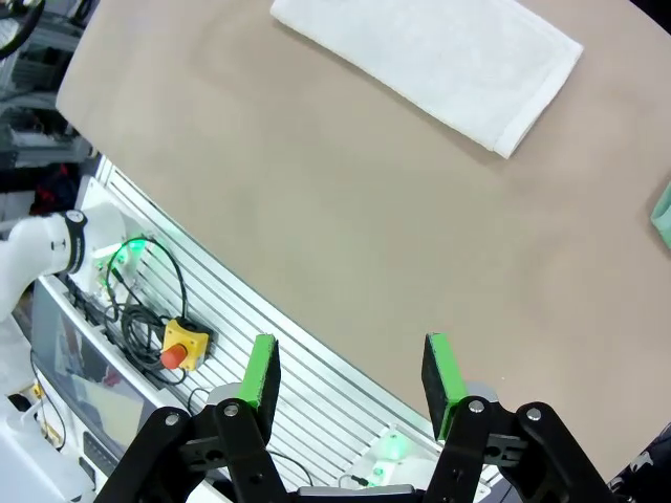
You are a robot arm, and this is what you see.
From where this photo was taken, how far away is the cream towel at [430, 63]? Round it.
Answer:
approx. 38 cm
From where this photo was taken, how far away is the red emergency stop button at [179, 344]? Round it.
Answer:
approx. 65 cm
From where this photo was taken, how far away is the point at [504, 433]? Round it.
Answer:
approx. 9 cm
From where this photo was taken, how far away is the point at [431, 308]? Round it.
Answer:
approx. 43 cm
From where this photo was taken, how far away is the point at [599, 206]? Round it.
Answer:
approx. 35 cm
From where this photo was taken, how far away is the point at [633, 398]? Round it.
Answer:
approx. 36 cm
